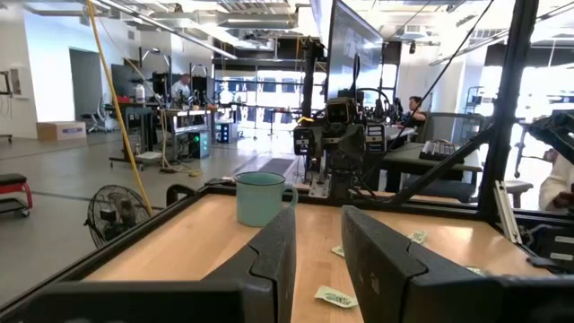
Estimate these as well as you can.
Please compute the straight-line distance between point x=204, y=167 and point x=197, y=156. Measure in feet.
That's roughly 2.7 feet.

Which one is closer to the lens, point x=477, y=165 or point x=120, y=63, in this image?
Point x=477, y=165 is in front.

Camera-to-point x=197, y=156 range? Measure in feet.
Roughly 16.9 feet.

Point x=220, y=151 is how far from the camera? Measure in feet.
17.6 feet, roughly.

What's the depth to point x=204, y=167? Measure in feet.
Its depth is about 14.5 feet.

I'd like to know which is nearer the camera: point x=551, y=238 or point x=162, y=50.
Point x=551, y=238, I think.

